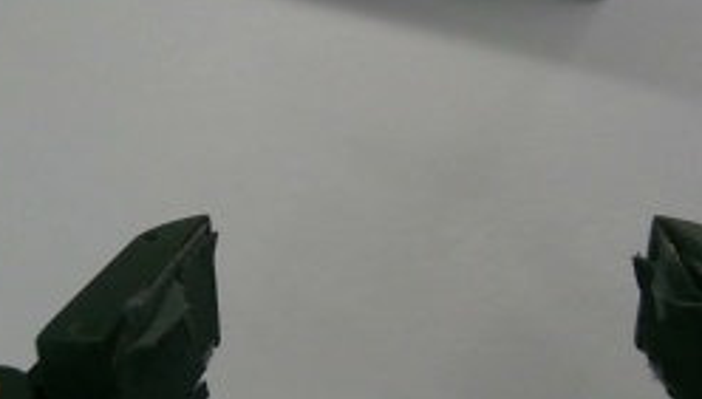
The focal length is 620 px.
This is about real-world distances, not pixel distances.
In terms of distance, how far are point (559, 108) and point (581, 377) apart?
0.098m

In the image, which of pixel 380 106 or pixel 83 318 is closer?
pixel 83 318

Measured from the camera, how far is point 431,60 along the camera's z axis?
9.38 inches

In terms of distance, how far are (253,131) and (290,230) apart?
0.157 feet

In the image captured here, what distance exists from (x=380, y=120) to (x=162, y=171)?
80 mm

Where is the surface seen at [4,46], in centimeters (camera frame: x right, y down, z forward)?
(-15.4, -6.8, 28.1)

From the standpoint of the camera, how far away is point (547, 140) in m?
0.208

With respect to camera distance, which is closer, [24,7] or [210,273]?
[210,273]

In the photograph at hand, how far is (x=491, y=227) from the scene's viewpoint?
0.191 m

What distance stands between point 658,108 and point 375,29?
0.370ft

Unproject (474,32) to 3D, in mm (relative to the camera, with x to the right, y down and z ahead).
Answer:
(49, -66, 245)

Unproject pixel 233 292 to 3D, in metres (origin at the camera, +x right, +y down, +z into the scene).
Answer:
(-0.036, 0.029, 0.190)

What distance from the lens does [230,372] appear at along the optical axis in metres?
0.174

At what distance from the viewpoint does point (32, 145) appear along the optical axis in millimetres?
240

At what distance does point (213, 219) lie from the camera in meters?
0.207

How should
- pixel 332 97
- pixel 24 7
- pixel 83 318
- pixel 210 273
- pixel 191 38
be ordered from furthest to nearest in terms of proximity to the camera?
pixel 24 7 → pixel 191 38 → pixel 332 97 → pixel 210 273 → pixel 83 318

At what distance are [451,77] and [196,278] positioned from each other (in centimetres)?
16.4

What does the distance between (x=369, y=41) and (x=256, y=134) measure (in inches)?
2.46

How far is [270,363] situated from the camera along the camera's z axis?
0.571 ft

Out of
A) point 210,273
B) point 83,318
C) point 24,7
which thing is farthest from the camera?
point 24,7

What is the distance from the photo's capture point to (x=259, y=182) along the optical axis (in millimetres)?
214

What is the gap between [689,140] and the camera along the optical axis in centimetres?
20.0

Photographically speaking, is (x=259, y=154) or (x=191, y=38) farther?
(x=191, y=38)
